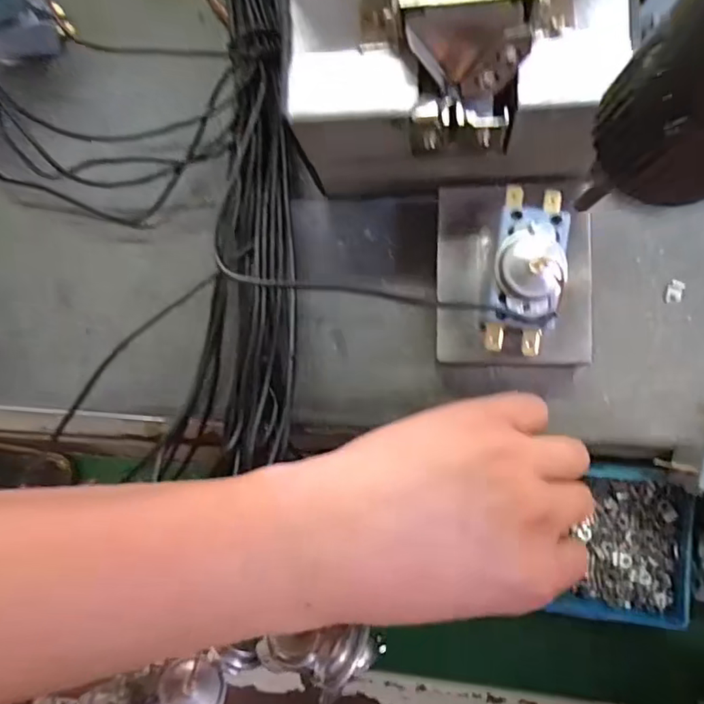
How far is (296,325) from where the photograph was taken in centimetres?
27.4

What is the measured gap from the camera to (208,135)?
0.281m

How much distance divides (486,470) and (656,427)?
10.6cm

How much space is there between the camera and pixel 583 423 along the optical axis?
0.255 m

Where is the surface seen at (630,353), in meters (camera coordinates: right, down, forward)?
(0.130, 0.001, 0.253)

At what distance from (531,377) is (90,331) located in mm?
234

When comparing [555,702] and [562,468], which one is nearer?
[562,468]

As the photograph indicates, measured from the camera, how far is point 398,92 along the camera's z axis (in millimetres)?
200

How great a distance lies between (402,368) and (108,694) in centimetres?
18.6

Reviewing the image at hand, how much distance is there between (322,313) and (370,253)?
40 mm

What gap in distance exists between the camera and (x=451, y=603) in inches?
7.43

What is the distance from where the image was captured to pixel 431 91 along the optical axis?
199 mm

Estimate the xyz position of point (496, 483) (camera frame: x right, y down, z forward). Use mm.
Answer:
(52, 47, 195)

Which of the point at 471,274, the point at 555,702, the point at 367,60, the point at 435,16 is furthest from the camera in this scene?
the point at 555,702

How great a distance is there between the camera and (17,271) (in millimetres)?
307

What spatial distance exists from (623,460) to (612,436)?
0.040ft

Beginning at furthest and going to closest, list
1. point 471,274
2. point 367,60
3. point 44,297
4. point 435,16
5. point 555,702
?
point 44,297 → point 555,702 → point 471,274 → point 367,60 → point 435,16

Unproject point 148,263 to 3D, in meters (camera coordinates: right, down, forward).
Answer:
(-0.112, -0.049, 0.297)

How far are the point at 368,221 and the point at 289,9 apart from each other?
103mm

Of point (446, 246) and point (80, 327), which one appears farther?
point (80, 327)

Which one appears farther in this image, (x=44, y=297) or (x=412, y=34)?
(x=44, y=297)

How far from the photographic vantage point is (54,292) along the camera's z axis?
30.1 centimetres

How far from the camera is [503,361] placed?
9.27 inches
